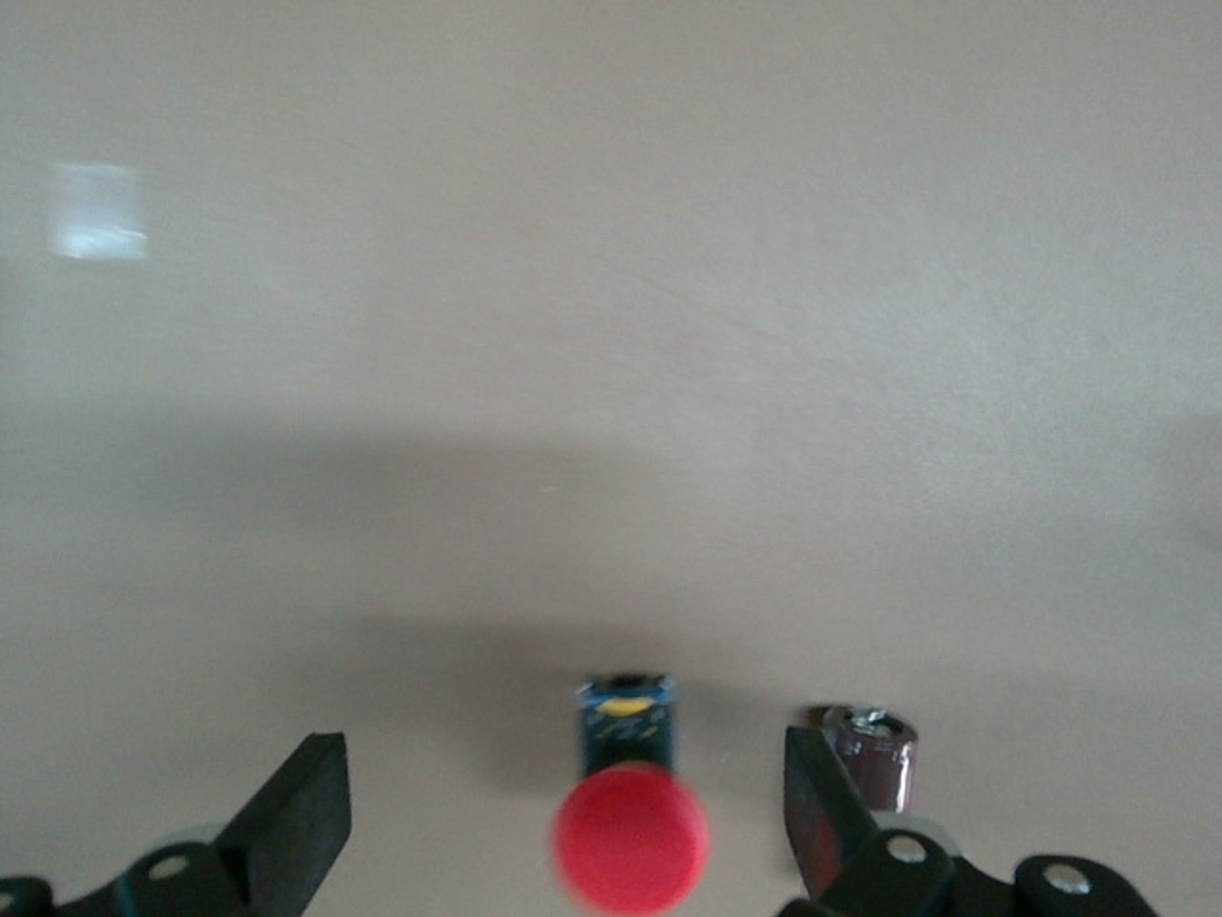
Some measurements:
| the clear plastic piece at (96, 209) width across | 1.2 inches |
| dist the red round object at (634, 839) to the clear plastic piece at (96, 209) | 10.1 inches |
